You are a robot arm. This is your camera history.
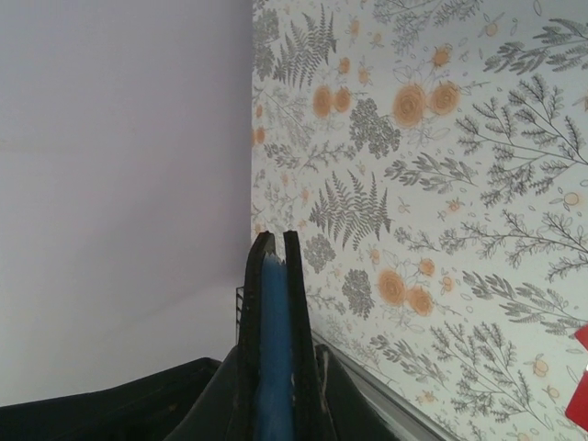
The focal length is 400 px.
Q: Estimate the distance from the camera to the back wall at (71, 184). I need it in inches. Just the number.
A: 23.2
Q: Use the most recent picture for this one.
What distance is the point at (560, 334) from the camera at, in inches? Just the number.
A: 11.9
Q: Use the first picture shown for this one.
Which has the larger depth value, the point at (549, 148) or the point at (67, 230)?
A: point at (67, 230)
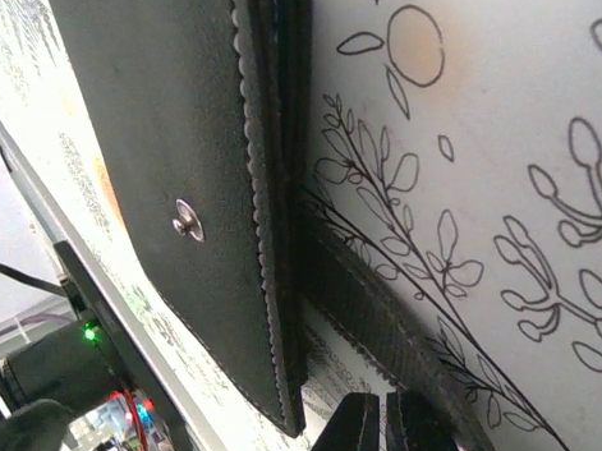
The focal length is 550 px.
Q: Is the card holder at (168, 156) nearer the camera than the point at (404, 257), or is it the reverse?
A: point at (404, 257)
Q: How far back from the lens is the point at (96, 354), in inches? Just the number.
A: 15.6
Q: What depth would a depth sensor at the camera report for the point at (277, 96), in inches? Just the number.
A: 2.8
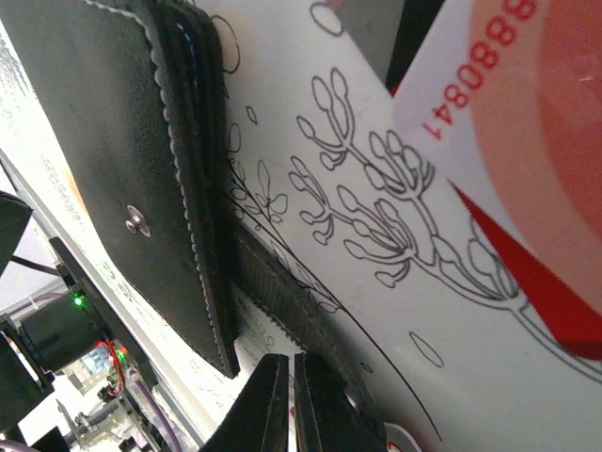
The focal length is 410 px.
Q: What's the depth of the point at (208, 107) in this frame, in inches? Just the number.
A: 2.7
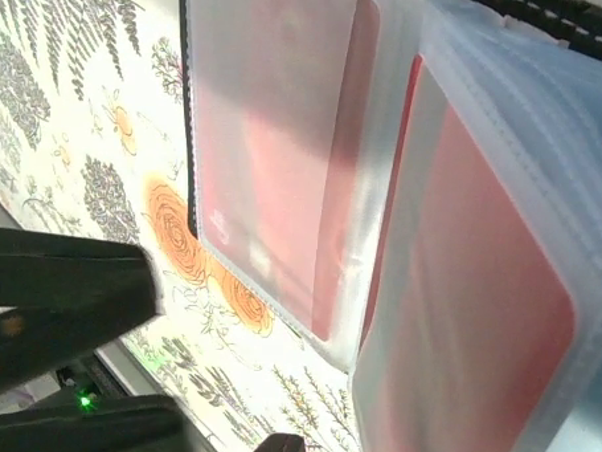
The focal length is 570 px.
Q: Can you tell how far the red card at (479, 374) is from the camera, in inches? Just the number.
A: 2.6
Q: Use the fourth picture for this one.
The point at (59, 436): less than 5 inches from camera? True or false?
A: True.
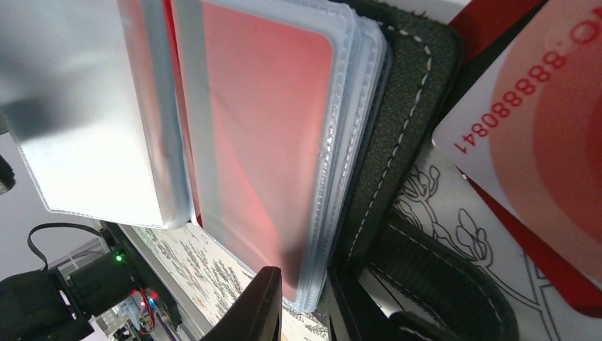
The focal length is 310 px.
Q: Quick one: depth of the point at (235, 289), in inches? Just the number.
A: 7.1
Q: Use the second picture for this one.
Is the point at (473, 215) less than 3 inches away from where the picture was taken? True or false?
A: True.
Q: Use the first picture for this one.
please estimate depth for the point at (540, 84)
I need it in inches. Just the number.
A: 11.7
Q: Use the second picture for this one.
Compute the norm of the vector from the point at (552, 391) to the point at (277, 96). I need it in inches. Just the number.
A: 2.0
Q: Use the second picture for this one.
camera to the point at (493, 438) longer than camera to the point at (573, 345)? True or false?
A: True.
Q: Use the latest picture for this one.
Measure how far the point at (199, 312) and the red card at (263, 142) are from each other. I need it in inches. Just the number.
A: 10.4
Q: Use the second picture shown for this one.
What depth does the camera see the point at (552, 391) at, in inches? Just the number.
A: 2.5
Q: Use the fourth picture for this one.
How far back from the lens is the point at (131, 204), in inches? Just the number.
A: 9.4
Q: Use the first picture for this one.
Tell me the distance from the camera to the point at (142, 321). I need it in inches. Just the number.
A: 27.8
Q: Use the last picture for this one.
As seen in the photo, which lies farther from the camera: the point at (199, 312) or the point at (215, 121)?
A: point at (199, 312)
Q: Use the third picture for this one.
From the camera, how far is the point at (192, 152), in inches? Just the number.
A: 2.7
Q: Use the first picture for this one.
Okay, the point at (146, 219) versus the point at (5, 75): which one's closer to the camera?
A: point at (5, 75)
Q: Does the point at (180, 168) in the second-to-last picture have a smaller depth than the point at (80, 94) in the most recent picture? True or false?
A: False.
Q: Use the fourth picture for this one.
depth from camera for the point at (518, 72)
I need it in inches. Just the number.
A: 3.0
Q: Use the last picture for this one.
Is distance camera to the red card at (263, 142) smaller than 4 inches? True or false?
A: True.
